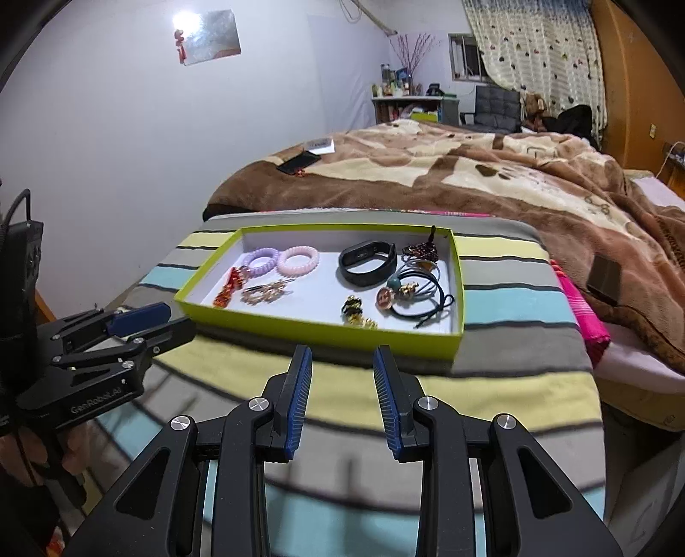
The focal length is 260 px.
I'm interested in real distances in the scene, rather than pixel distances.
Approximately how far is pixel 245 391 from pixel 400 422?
0.156 m

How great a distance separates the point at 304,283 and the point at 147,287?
0.875 ft

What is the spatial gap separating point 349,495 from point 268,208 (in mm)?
702

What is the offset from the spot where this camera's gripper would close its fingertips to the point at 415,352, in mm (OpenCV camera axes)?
(54, 12, 59)

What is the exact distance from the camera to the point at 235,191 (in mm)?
770

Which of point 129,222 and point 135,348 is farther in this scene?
point 129,222

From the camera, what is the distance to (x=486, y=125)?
1714 mm

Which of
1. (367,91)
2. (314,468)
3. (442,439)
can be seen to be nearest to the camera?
(442,439)

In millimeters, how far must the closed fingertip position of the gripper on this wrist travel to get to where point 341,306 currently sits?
119

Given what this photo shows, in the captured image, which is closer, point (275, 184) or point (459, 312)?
point (459, 312)

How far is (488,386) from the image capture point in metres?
0.160

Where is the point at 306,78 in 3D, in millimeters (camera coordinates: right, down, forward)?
(-254, -1559, 1497)

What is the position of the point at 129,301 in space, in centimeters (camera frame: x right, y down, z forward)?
(-32.6, 2.1, 31.0)

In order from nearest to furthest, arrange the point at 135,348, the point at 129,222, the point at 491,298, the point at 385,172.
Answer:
the point at 135,348 < the point at 491,298 < the point at 385,172 < the point at 129,222

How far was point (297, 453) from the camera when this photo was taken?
14.9 cm

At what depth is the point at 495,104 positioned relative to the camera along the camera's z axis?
1.574 m

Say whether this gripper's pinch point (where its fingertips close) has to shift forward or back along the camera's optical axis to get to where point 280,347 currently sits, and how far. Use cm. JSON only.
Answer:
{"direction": "forward", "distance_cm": 9.0}

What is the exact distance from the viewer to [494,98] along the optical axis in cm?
155.2

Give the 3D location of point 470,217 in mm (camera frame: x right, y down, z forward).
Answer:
(186, -100, 337)

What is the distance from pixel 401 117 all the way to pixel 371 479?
2.652 meters

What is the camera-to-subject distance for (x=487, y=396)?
0.508 feet

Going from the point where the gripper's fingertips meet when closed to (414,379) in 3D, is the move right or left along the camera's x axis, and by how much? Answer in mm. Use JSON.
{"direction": "right", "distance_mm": 26}

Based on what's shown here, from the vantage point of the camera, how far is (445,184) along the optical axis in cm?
61.3

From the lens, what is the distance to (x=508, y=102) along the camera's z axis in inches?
57.85

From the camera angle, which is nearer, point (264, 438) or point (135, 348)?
point (264, 438)

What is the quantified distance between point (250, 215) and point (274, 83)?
1.561m

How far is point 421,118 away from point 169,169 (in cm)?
201.6
